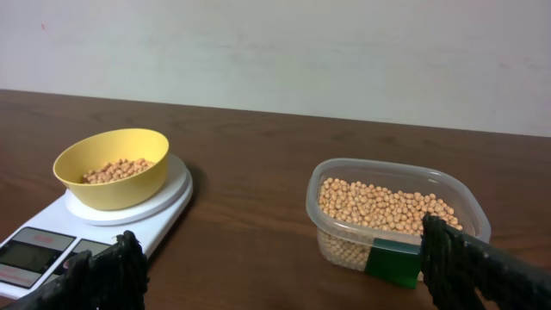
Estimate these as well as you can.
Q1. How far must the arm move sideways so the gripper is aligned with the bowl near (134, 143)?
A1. Left 18.3 centimeters.

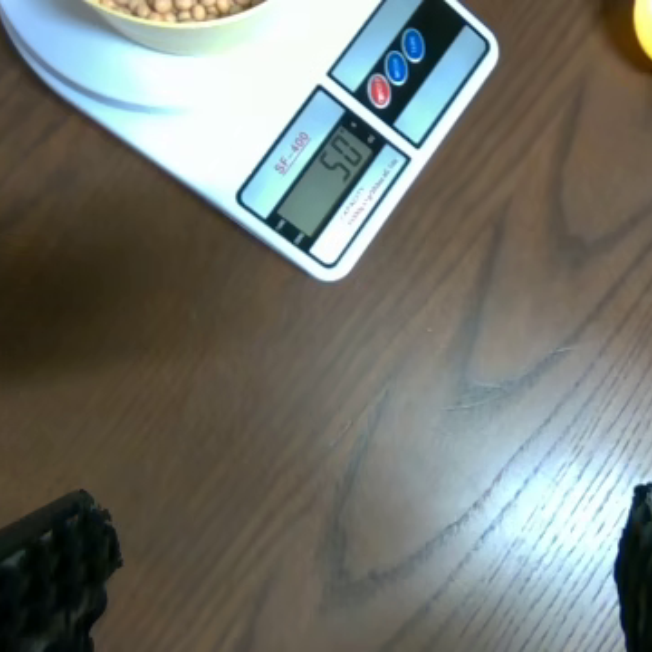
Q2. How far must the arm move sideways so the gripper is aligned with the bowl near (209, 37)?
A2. Left 6.2 centimeters.

